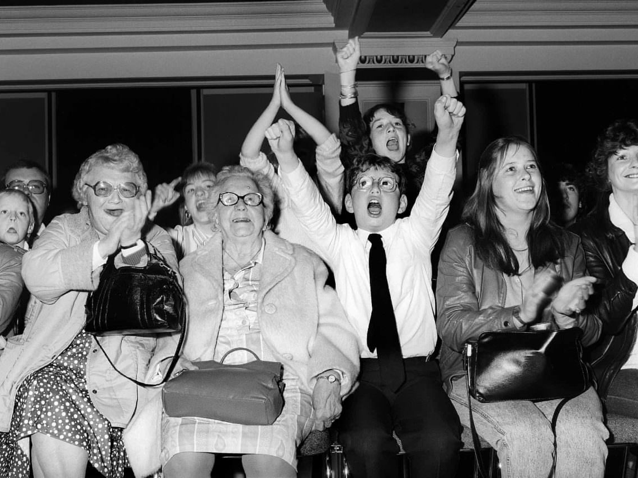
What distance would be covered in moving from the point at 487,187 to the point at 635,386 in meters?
1.07

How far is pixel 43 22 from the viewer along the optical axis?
6.59 meters

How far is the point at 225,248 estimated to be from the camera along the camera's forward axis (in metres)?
3.10

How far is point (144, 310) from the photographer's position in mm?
2610

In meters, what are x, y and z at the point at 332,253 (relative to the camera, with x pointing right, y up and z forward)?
(0.06, -0.07, 3.14)

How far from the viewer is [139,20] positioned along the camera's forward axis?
6609 millimetres

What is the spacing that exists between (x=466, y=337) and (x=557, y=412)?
1.45ft

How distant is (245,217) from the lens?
2.99 meters

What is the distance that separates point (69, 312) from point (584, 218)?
2425 millimetres

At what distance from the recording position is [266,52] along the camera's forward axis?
275 inches

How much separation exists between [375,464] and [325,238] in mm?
1036

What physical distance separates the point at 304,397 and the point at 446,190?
3.59ft

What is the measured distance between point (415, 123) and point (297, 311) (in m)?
4.58

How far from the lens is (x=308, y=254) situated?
10.2ft

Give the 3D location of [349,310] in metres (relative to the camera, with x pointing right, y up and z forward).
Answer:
(0.14, -0.32, 3.05)

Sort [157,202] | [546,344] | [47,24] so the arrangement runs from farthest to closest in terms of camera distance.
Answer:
[47,24], [157,202], [546,344]

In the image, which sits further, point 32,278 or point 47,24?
point 47,24

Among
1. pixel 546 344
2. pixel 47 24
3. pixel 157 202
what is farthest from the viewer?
pixel 47 24

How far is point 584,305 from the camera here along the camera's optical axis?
102 inches

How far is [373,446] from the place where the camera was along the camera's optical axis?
8.46ft

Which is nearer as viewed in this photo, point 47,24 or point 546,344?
point 546,344

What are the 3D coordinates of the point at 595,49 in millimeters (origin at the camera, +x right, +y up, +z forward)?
(2938, 2015, 7208)

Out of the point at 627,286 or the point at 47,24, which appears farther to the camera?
the point at 47,24
